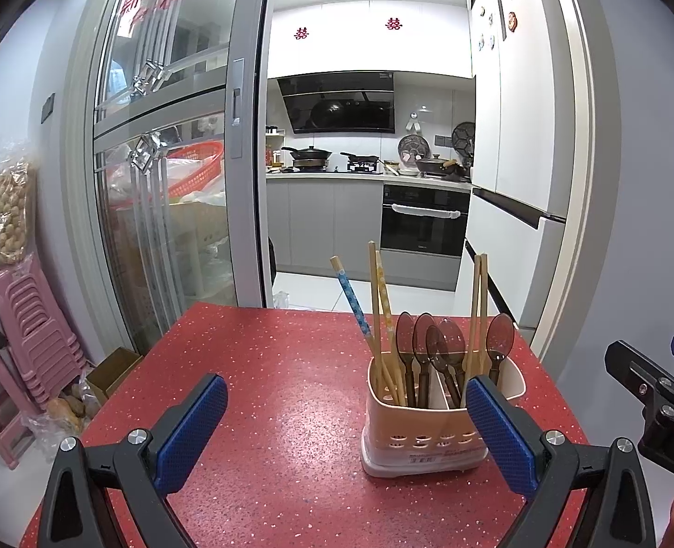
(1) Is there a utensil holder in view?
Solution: yes
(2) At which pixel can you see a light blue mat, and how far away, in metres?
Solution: No light blue mat in view, so I can't say.
